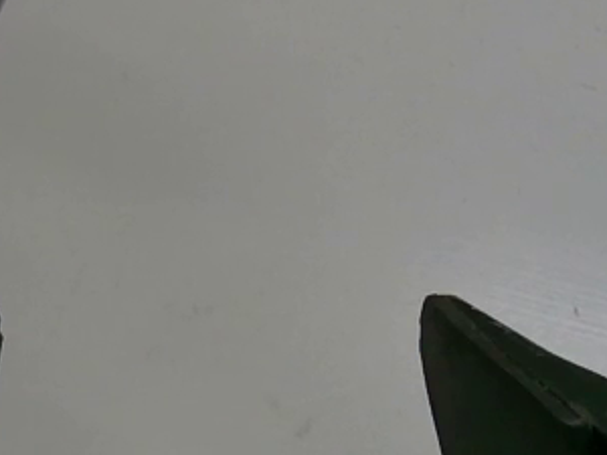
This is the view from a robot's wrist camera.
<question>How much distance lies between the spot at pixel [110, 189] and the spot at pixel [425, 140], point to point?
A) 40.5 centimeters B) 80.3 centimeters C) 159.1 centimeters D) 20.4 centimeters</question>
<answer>D</answer>
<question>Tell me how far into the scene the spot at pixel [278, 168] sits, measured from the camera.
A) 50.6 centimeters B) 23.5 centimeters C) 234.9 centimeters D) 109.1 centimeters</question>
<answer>A</answer>
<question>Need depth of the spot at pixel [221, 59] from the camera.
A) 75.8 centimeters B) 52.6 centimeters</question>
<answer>B</answer>
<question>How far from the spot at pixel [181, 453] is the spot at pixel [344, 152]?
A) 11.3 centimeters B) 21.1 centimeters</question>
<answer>B</answer>
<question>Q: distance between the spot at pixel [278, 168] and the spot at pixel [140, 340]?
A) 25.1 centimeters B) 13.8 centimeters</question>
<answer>B</answer>
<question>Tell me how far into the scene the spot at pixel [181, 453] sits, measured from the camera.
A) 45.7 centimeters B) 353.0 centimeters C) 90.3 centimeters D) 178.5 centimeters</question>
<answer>A</answer>
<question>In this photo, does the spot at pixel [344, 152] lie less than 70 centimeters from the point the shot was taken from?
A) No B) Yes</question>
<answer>B</answer>
